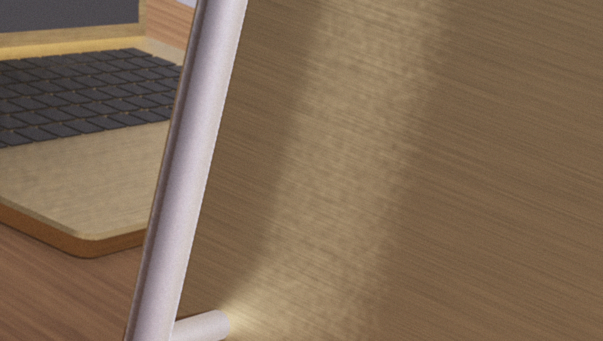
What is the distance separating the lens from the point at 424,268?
38.0 centimetres

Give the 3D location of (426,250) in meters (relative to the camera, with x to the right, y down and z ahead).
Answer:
(0.030, 0.019, 0.379)

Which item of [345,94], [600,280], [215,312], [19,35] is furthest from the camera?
[19,35]

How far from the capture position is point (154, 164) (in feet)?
2.60

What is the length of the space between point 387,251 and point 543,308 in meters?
0.04

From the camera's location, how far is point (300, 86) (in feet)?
1.29

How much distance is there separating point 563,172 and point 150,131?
511 millimetres

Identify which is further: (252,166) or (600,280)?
(252,166)

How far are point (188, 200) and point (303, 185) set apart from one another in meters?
0.03

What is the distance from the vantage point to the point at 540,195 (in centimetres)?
36.1

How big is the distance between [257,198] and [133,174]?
37.1 cm

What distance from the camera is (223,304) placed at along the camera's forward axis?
41.5cm

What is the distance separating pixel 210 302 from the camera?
41.7 centimetres

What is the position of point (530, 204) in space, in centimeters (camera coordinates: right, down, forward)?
(5.2, 0.8, 36.3)

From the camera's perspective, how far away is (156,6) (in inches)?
48.45

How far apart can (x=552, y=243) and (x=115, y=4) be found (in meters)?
0.71

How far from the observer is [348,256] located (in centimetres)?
39.2

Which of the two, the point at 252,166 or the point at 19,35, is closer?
the point at 252,166

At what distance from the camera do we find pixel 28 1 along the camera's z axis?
37.82 inches

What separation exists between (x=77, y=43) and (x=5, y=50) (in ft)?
0.22

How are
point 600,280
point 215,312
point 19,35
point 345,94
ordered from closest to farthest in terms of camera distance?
point 600,280
point 345,94
point 215,312
point 19,35

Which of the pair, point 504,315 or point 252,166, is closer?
point 504,315

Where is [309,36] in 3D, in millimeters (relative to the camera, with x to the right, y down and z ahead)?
(2, -33, 391)
